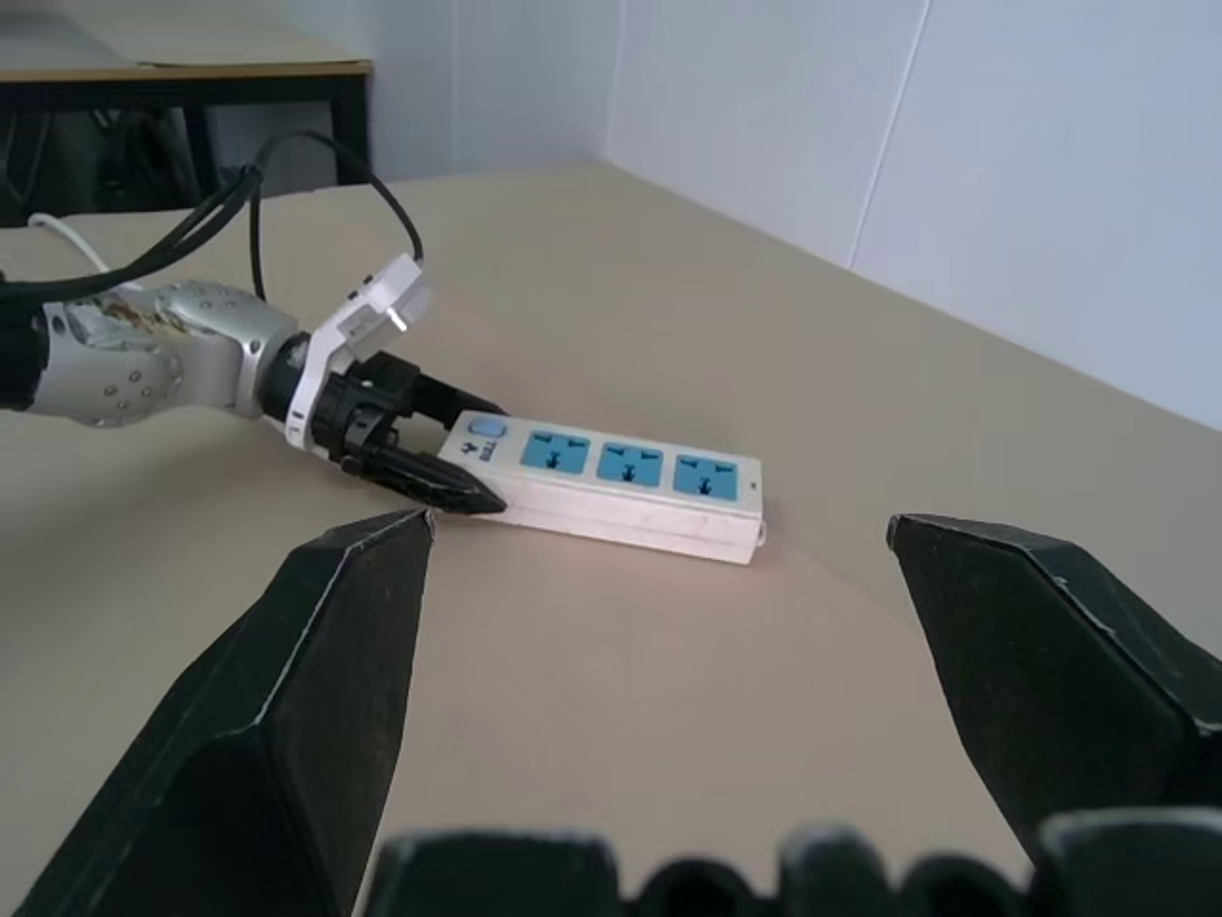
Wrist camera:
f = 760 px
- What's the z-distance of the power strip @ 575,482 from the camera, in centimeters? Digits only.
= 40
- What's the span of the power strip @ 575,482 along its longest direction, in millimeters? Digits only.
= 170
